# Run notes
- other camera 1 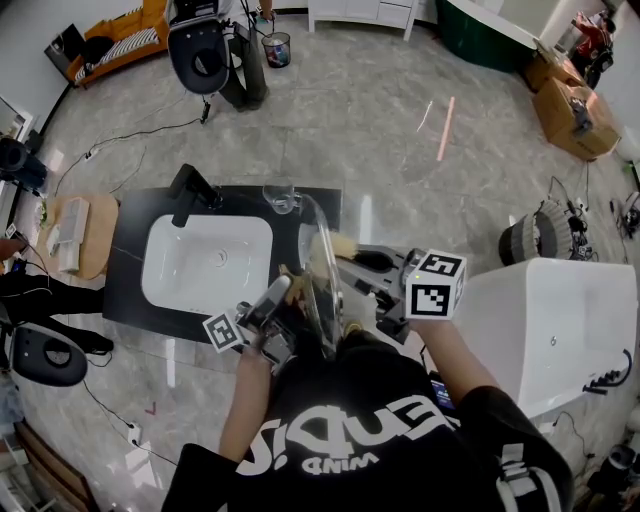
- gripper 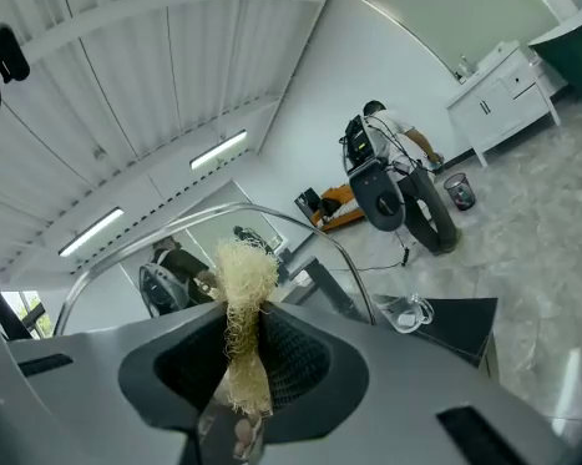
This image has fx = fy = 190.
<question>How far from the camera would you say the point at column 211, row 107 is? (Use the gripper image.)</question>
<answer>Somewhere near 2.2 m.</answer>
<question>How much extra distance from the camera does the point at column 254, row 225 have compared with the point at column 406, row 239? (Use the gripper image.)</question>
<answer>Approximately 2.7 m.</answer>
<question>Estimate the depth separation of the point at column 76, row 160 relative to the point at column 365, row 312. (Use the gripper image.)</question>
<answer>About 0.6 m.</answer>
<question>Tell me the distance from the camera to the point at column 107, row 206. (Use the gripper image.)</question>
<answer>Roughly 2.1 m.</answer>
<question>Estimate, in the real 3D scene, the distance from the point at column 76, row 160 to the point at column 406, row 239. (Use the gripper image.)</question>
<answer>Just about 3.6 m.</answer>
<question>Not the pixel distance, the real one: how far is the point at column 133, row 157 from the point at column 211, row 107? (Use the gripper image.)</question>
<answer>Roughly 1.3 m in a straight line.</answer>
